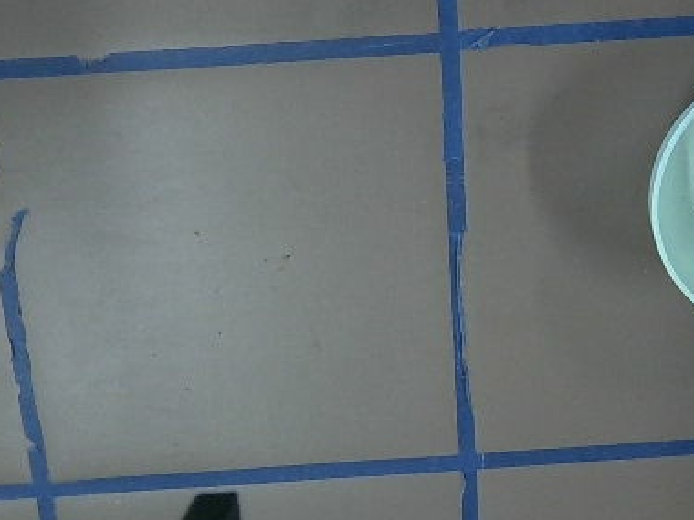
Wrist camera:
Q1. Find the depth of the spot at pixel (333, 227).
Options: 5.2 centimeters | 10.7 centimeters | 46.0 centimeters | 22.2 centimeters
A1. 46.0 centimeters

Q2. Length of the straight line joining the spot at pixel (333, 227) and the spot at pixel (106, 121)?
Options: 12.9 centimeters | 20.3 centimeters
A2. 12.9 centimeters

Q3. does the spot at pixel (501, 300) sit further than 30 centimeters away from the lens
Options: No | Yes
A3. Yes

Q4. What depth does the camera see the spot at pixel (466, 356) at?
Options: 134.6 centimeters | 95.3 centimeters | 47.7 centimeters | 67.4 centimeters
A4. 47.7 centimeters

